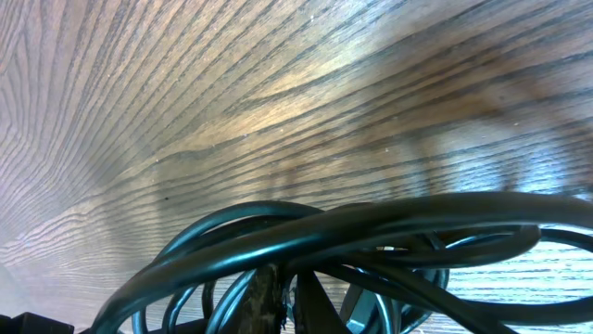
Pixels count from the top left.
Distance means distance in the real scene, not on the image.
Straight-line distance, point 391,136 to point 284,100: 47 millimetres.
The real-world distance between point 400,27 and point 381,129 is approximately 35 millimetres.
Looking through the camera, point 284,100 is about 129 millimetres away.
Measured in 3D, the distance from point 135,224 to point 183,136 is 117 millimetres.
